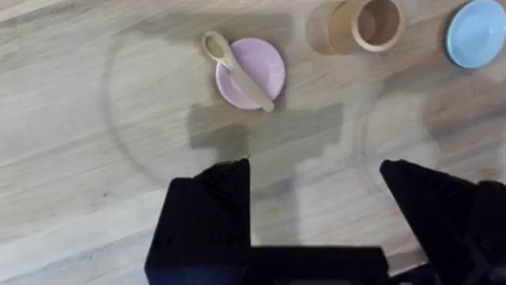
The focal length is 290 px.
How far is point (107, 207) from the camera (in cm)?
36.1
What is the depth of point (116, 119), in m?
0.33
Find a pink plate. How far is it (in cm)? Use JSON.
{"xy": [257, 55], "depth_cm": 32.6}
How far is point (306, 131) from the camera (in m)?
0.37
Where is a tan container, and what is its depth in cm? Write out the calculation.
Location: (368, 20)
Edge pixels: (329, 26), (404, 26)
Apparent span = 404 - 329 = 75 px
True span: about 7.6 cm
Distance from the camera = focal length * true span / apparent span = 290 * 7.6 / 75 = 29.4 cm
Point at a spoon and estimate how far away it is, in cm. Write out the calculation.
Location: (217, 47)
Edge pixels: (206, 33), (262, 108)
Apparent span = sqrt((262 - 206)^2 + (108 - 33)^2) = 94 px
True span: about 10.1 cm
Distance from the camera = focal length * true span / apparent span = 290 * 10.1 / 94 = 31.2 cm
